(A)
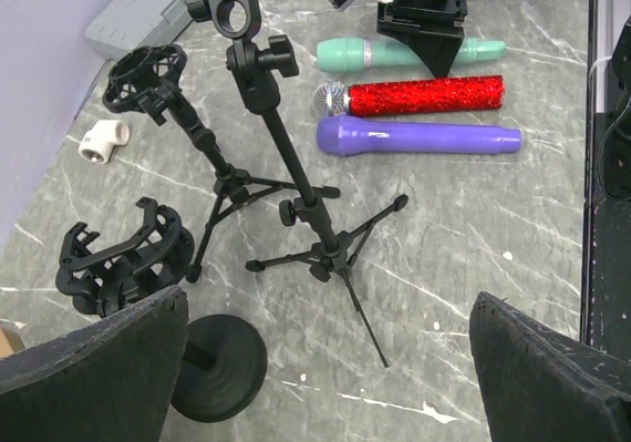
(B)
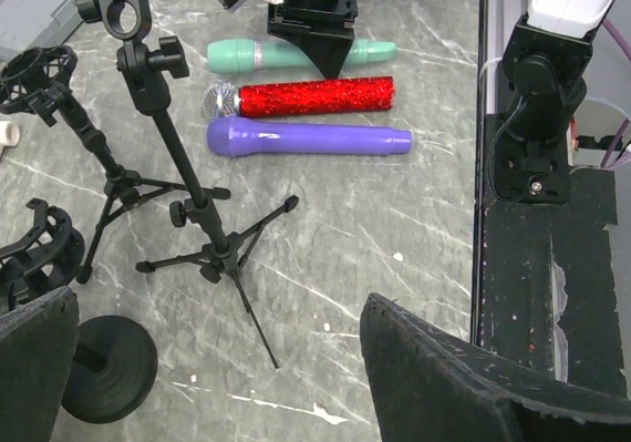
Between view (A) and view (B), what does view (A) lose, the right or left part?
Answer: right
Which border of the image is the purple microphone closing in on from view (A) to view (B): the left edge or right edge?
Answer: left edge
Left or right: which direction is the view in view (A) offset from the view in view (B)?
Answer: left
